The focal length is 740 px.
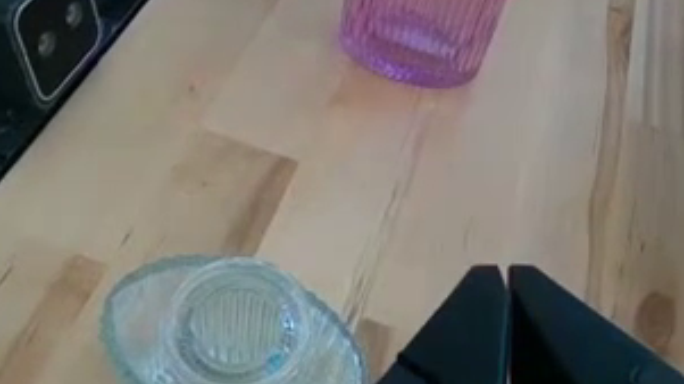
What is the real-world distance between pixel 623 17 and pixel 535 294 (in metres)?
0.350

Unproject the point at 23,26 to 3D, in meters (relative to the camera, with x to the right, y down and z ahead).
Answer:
(-0.108, -0.057, 0.267)

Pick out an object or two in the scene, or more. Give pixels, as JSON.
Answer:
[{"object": "squat clear glass vase", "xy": [232, 351]}]

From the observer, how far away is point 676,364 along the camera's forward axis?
0.272m

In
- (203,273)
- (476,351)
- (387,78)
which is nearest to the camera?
(476,351)

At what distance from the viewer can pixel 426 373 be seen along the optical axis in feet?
0.233

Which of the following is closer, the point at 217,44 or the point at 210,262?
the point at 210,262

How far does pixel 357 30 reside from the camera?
13.16 inches

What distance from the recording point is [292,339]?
0.597 ft

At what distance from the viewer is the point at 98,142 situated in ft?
0.988

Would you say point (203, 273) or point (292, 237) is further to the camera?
point (292, 237)

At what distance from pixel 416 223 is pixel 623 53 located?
16.7 centimetres

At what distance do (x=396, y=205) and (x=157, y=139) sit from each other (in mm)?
99

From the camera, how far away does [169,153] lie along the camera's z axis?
30.1 centimetres

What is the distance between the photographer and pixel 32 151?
29.5cm

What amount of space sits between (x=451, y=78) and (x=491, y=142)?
36mm

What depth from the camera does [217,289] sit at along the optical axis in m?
0.184

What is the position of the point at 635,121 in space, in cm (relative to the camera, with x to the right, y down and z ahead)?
(14.4, -3.5, 34.7)
